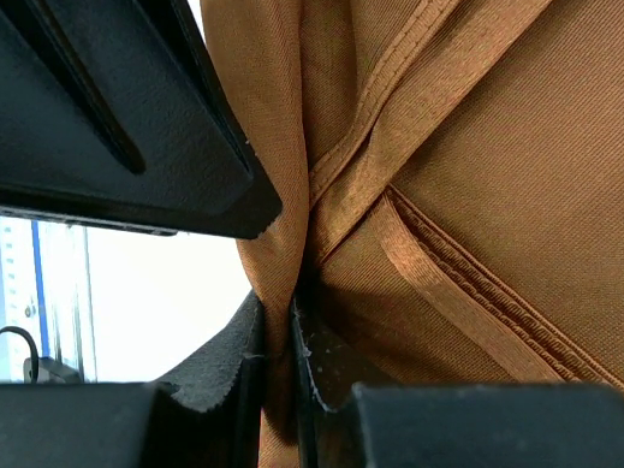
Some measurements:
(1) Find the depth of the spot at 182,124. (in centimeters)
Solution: I'd say 9.1 cm.
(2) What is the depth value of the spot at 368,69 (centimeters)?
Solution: Roughly 11.8 cm from the viewpoint.
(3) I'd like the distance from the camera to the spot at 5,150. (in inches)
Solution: Its depth is about 2.8 in.
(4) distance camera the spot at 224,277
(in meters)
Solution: Depth: 0.177 m.
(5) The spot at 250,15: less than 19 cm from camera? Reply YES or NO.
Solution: YES
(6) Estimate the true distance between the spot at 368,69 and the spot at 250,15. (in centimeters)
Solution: Close to 3.3 cm.
